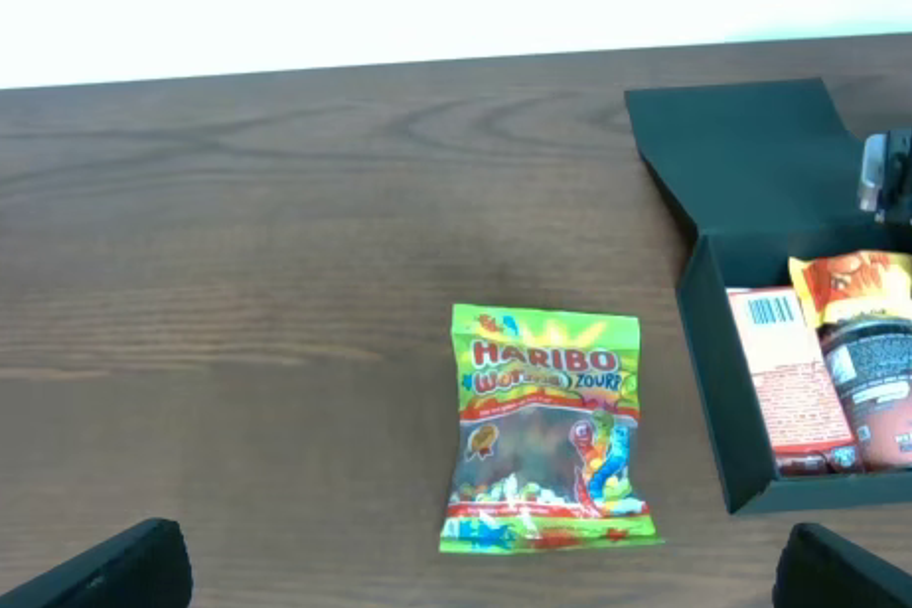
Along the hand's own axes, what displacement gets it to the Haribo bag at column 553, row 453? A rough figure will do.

right: 5 cm / down: 19 cm / forward: 28 cm

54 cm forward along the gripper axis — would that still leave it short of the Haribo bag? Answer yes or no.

no

